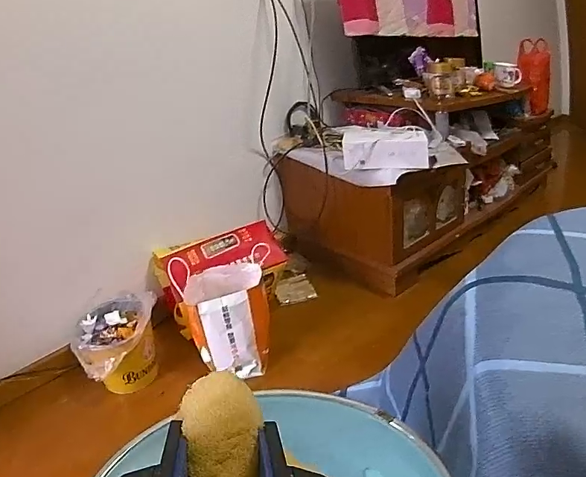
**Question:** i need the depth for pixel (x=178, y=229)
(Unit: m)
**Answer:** It's roughly 1.42 meters from the lens.

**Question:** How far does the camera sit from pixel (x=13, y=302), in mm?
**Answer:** Estimated at 1108 millimeters.

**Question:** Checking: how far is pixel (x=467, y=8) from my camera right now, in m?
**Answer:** 1.84 meters or so.

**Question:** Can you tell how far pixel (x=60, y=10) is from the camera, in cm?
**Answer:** The depth is 102 centimeters.

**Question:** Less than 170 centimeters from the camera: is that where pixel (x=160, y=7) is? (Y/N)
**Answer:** Y.

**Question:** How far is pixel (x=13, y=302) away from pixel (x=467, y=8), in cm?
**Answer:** Close to 217 centimeters.

